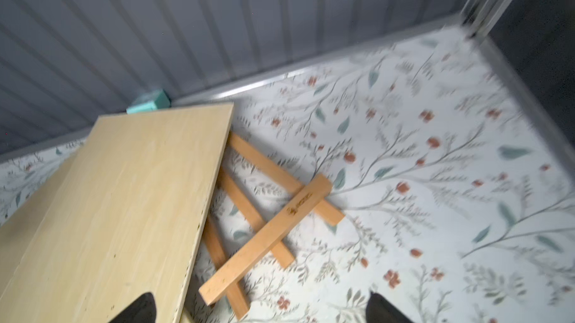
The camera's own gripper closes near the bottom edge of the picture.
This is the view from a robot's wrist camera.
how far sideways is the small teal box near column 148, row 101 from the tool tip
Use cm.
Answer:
21.6 cm left or so.
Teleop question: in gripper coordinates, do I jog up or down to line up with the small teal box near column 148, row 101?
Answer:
The gripper should go up.
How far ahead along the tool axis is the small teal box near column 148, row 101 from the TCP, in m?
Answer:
0.353 m forward.
